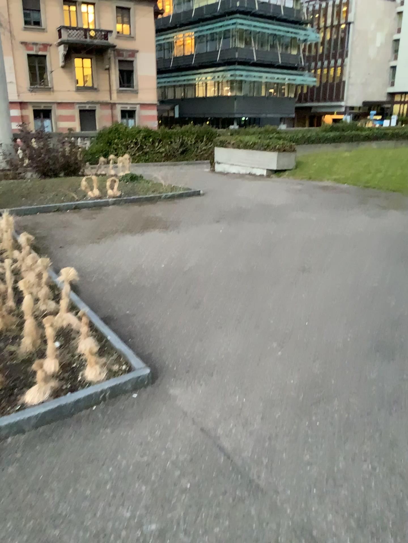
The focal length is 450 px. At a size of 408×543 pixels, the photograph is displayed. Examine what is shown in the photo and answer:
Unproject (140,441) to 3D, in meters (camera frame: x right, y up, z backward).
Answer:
(-0.29, -0.82, -2.11)

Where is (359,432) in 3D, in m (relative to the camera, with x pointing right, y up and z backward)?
(0.73, -0.78, -2.11)

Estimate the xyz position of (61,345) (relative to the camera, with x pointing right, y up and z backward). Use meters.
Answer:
(-0.88, -0.50, -2.81)

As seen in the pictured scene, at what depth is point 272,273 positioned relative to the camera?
13.7 feet

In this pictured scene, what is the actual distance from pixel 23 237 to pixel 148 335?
1556 mm

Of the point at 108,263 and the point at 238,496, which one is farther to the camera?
the point at 108,263

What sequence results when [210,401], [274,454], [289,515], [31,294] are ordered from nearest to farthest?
[289,515] < [274,454] < [210,401] < [31,294]

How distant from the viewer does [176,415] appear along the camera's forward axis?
228 centimetres

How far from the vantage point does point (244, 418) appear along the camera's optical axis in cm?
224

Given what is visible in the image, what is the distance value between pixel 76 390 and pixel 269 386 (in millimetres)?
1040

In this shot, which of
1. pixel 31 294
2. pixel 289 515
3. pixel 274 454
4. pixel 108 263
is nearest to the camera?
pixel 289 515

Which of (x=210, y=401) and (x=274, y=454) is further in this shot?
(x=210, y=401)

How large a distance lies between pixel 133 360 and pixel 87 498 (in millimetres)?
944

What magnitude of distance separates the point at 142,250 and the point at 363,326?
8.40ft

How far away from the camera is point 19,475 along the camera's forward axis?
6.34ft

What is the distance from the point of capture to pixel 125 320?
3.30 meters

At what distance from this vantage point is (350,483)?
1820 millimetres

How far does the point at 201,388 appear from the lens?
2488 mm

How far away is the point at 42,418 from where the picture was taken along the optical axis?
2240mm

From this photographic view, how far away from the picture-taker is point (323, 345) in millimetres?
2904

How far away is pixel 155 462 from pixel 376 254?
11.2 feet

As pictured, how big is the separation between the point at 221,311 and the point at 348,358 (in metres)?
1.04
